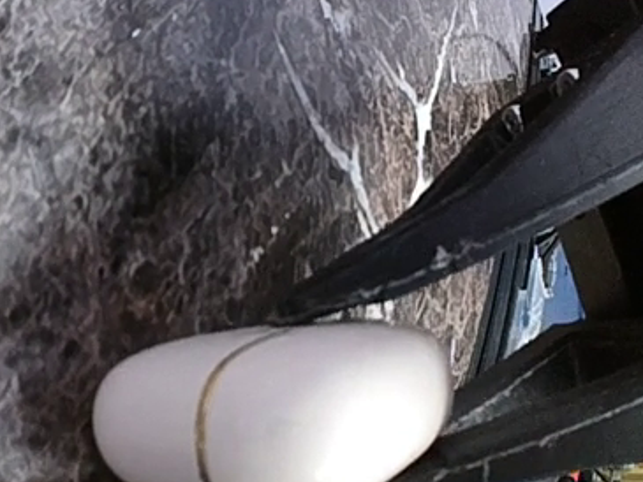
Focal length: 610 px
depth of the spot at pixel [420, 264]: 3.3 inches.
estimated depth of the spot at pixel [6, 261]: 2.9 inches.
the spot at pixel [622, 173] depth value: 3.2 inches.
